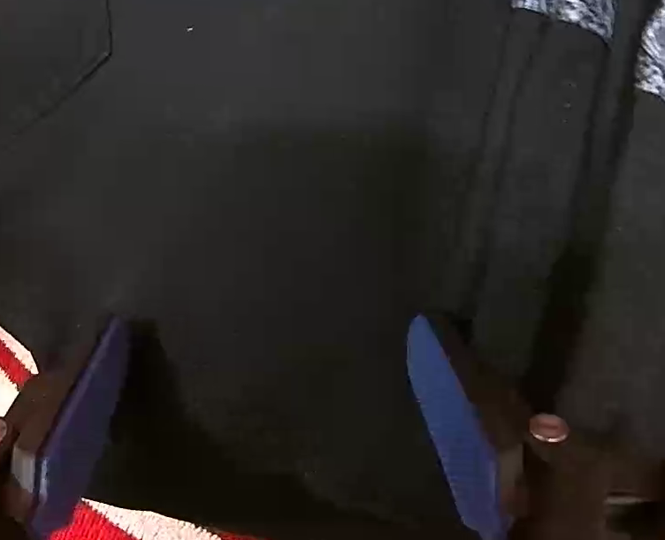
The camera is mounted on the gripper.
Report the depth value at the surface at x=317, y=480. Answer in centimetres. 12.0 centimetres.
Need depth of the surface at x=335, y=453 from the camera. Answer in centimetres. 12.0 centimetres.
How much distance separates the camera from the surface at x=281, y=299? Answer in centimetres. 12.1 centimetres.
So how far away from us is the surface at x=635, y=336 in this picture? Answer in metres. 0.112 metres.
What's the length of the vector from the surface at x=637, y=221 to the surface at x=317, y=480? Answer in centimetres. 9.4 centimetres.
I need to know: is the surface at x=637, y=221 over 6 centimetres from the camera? Yes.
